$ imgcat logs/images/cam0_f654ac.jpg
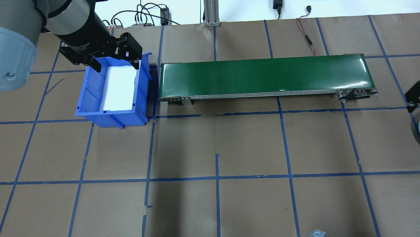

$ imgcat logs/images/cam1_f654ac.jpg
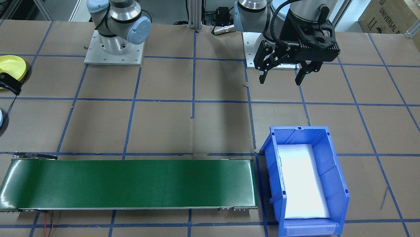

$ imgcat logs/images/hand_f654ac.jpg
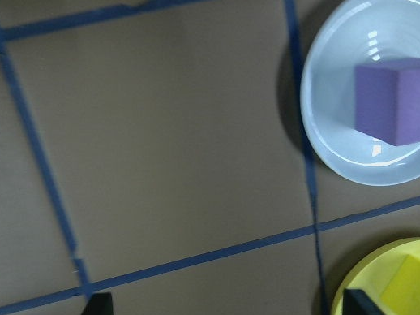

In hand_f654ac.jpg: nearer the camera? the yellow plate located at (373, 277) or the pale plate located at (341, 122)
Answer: the pale plate
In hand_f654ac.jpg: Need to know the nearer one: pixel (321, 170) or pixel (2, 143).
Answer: pixel (2, 143)
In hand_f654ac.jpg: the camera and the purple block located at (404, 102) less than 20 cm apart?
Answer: no
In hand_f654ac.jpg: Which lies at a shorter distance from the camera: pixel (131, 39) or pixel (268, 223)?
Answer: pixel (131, 39)
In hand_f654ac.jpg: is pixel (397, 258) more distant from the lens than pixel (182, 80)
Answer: yes
